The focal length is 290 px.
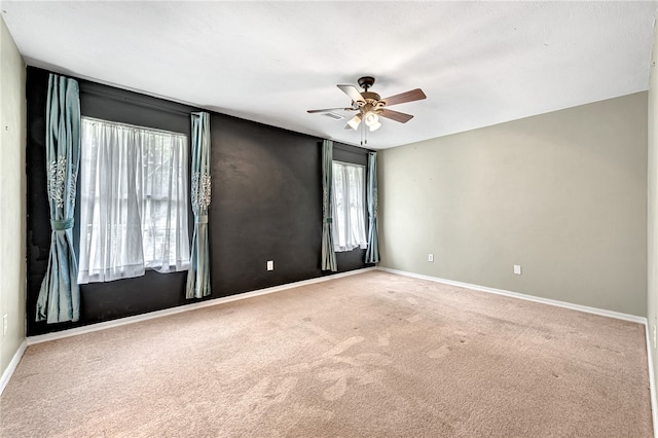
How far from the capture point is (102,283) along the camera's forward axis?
9.69ft

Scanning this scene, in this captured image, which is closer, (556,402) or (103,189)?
(556,402)

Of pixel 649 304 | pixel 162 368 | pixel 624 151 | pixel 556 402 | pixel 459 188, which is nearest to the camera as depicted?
pixel 556 402

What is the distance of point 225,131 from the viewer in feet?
12.8

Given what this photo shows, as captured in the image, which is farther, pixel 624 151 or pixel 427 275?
pixel 427 275

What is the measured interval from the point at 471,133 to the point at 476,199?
3.48ft

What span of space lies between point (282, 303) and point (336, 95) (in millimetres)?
2663

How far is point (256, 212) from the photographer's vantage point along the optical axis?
4.22m

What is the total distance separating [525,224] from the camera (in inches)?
156

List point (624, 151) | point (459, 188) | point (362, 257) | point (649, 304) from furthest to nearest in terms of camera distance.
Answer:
point (362, 257), point (459, 188), point (624, 151), point (649, 304)

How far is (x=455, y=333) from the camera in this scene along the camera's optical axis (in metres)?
2.79

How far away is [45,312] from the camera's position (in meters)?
2.59

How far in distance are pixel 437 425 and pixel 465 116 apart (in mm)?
3674

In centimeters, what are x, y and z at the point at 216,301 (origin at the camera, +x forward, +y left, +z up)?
(376, 148, -109)

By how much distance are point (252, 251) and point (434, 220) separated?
3125 millimetres

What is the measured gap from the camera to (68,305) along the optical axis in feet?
8.82

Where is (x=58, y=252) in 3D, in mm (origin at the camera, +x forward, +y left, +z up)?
(2623, 2485, -306)

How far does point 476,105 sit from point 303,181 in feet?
8.88

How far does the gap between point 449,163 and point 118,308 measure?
4987 millimetres

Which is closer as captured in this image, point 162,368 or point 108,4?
point 108,4

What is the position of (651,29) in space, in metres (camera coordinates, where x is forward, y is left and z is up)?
(2.08, -2.35, 1.38)

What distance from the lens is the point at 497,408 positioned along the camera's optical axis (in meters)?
1.72

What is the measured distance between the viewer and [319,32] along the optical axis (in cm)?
213
